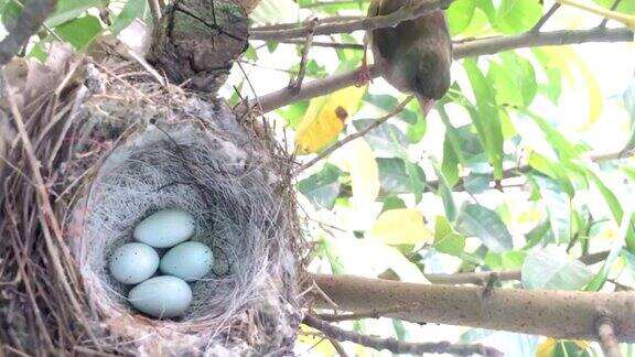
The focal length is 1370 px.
| shallower of the green leaf at (486, 117) and the pale blue egg at (161, 296) | The pale blue egg. |
| the clutch of eggs at (170, 264) grip opening | 3.3 cm. |
| the pale blue egg at (161, 296) breadth | 1.4 cm. |
| approx. length of the pale blue egg at (161, 296) | 2.2 cm. |
